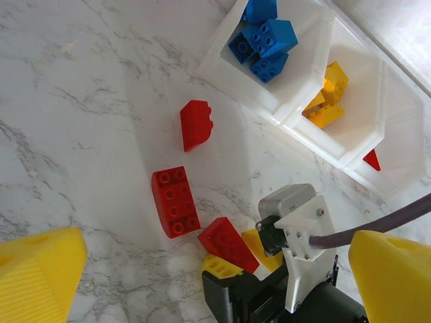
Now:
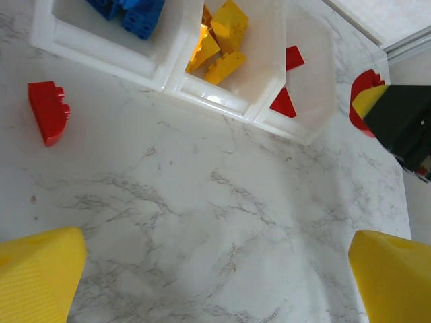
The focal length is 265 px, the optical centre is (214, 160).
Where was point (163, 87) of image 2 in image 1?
[279, 123]
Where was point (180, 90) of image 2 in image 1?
[292, 128]
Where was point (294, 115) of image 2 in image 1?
[379, 170]
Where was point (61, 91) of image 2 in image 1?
[210, 110]
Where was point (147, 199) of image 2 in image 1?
[247, 215]
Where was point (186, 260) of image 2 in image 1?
hidden
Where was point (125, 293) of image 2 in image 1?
hidden
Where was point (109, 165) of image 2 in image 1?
[224, 178]
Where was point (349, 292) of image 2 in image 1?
out of view
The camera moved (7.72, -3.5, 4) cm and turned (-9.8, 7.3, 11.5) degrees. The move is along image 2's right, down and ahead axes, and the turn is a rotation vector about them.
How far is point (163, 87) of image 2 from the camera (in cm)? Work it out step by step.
Same point in image 1: (279, 123)
Lens distortion: small
With the camera's turn undone = (279, 123) rotated by (9.8, -7.3, -11.5) degrees = (233, 67)
Disparity in x = 233 - 163 = 70 px
Pixels from centre = 233 - 214 = 19 px
Depth = (focal length * move right - pixels from centre * move ahead) / disparity = (265 * 7.72 - 19 * 4) / 70 = (2045.8 - 76) / 70 = 1969.8 / 70 = 28.1 cm
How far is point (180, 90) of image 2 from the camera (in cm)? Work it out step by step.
Same point in image 1: (292, 128)
Lens distortion: small
With the camera's turn undone = (292, 128) rotated by (9.8, -7.3, -11.5) degrees = (246, 70)
Disparity in x = 246 - 180 = 66 px
Pixels from centre = 246 - 214 = 32 px
Depth = (focal length * move right - pixels from centre * move ahead) / disparity = (265 * 7.72 - 32 * 4) / 66 = (2045.8 - 128) / 66 = 1917.8 / 66 = 29.1 cm
